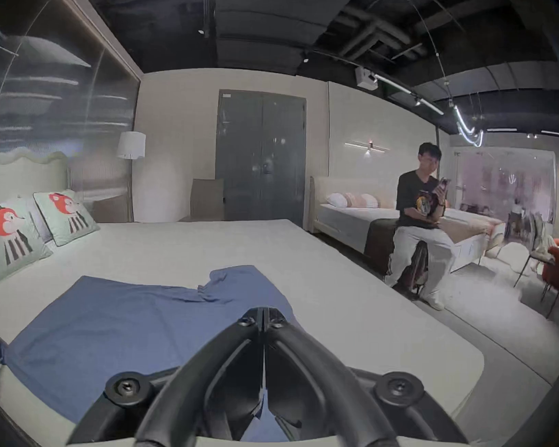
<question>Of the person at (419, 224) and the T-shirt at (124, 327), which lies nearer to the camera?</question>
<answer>The T-shirt.</answer>
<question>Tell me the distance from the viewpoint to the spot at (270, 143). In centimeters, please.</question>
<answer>~289.3 centimeters.</answer>
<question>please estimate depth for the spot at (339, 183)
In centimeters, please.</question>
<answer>~310.1 centimeters.</answer>
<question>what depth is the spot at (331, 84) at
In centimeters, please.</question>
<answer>~290.7 centimeters.</answer>
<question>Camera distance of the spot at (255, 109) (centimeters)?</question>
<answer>~271.2 centimeters.</answer>
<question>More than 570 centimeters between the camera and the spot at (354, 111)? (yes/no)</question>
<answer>No.</answer>
